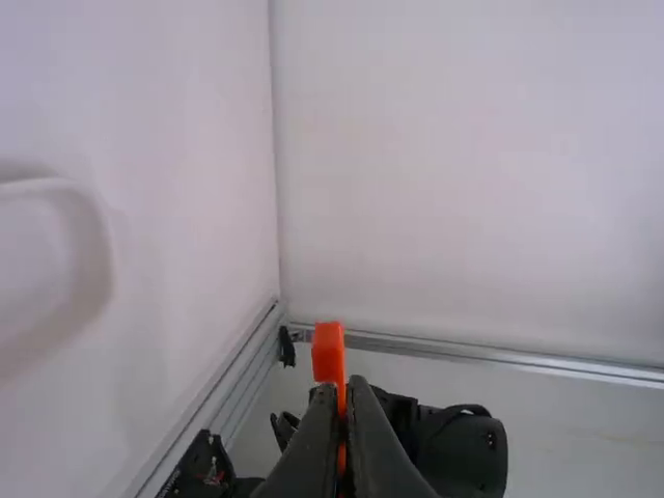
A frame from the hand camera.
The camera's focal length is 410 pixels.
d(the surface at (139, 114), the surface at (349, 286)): 64 cm
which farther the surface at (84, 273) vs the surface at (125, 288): the surface at (125, 288)
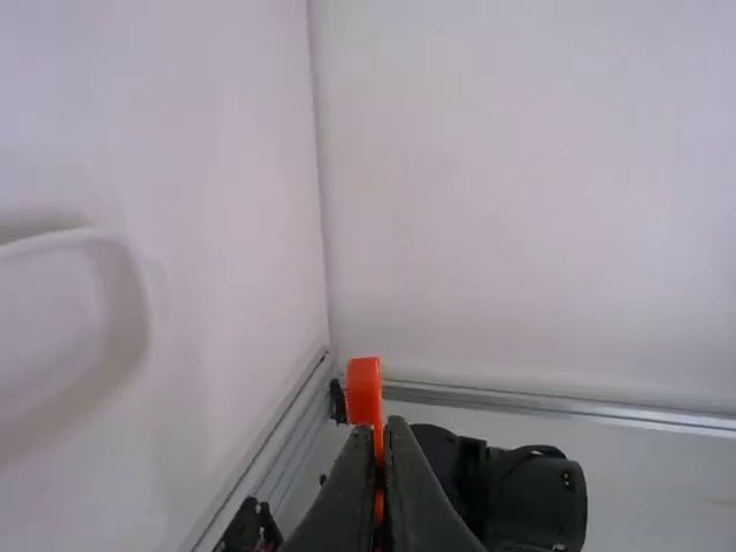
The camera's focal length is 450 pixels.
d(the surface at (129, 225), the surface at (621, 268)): 82 cm
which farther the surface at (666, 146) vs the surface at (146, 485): the surface at (666, 146)
